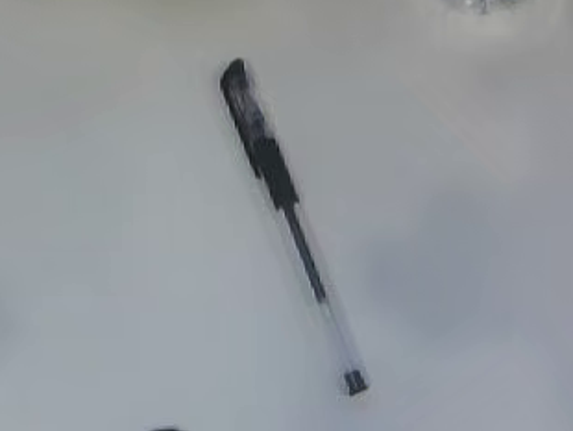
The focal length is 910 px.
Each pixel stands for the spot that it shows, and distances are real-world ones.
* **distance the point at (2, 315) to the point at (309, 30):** 175 millimeters
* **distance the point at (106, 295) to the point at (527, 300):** 173 millimeters
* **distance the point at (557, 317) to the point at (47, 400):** 207 millimeters
